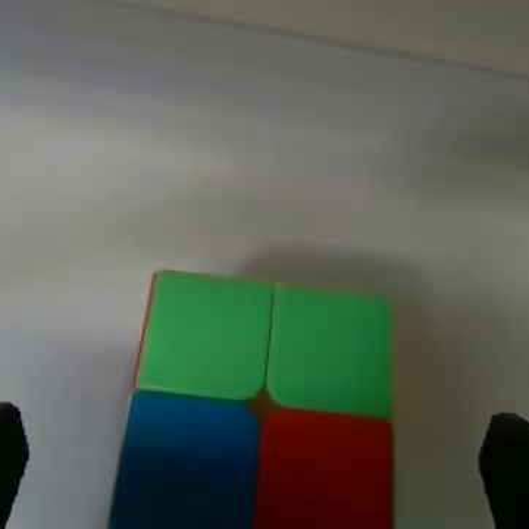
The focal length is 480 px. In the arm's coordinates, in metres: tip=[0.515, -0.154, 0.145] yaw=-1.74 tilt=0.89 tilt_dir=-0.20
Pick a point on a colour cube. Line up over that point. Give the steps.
Colour cube: at (265, 396)
Going straight down, the gripper lands at: (256, 416)
Offset right in the image ≈ 0.001 m
Offset up in the image ≈ 0.003 m
Image right, in the arm's axes = (cos(yaw), sin(yaw)) = (cos(-1.74), sin(-1.74)) = (-0.168, -0.986)
Image up, in the arm's axes = (-sin(yaw), cos(yaw)) = (0.986, -0.168)
Move = offset right · image right + offset up · image up = 0.001 · (-0.168, -0.986) + 0.003 · (0.986, -0.168) = (0.003, -0.001) m
New position = tip + move = (0.515, -0.154) + (0.003, -0.001) = (0.518, -0.155) m
Length of the move = √(0.003² + (-0.001)²) = 0.003 m
Lined up before the move (within 0.02 m)? 0.003 < 0.02, so yes
